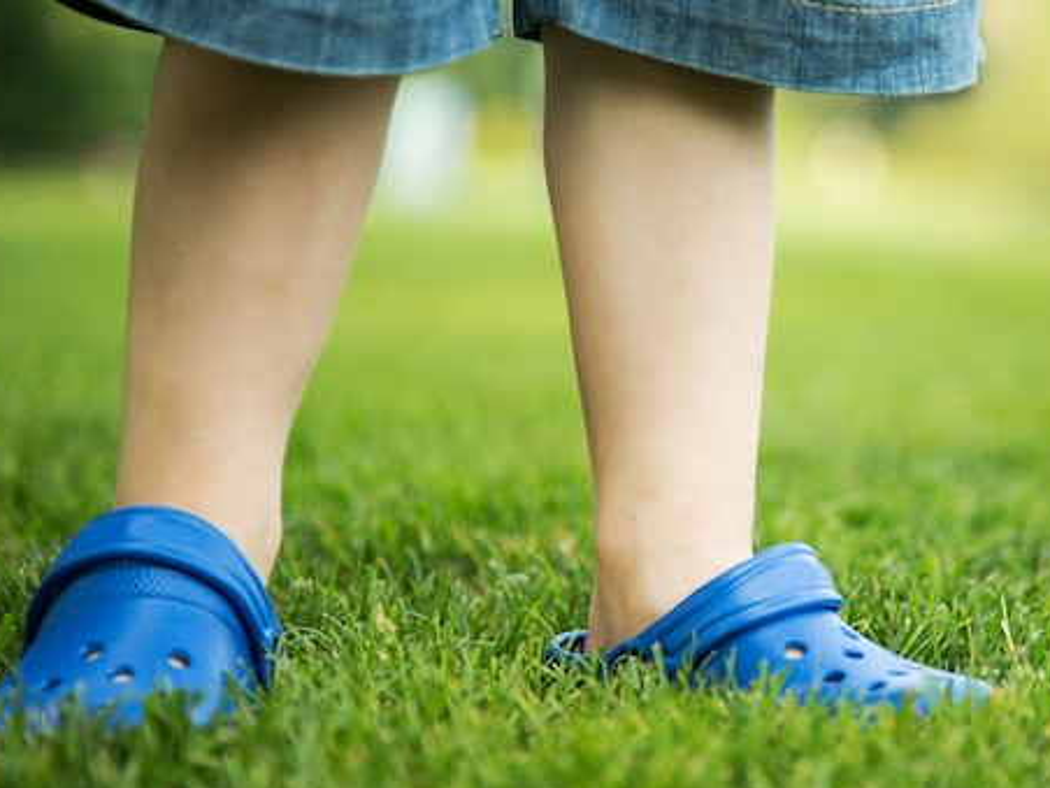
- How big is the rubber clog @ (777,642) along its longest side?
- 165 mm
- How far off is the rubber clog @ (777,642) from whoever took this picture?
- 818 mm
